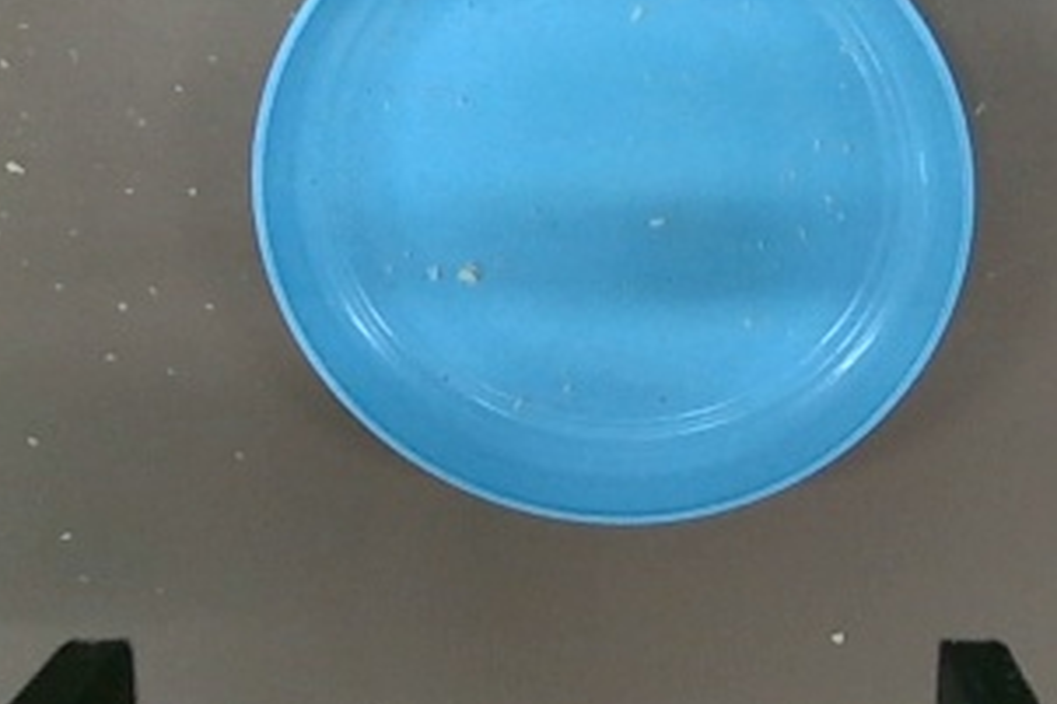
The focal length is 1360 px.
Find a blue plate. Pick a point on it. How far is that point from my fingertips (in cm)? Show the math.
Where the fingertips would meet: at (543, 667), depth ≈ 16.4 cm
Blue plate: at (610, 159), depth ≈ 38.9 cm
Forward = object depth - fingertip depth = 38.9 - 16.4 = 22.5 cm
Right of the fingertips ≈ 0.5 cm
Down from the fingertips ≈ -6.1 cm
Straight-line distance = √(forward² + right² + down²) = √(22.5² + 0.5² + (-6.1)²) = 23.3 cm
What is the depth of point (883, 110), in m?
0.38
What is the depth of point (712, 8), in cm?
37.1
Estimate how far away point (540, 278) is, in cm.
40.2
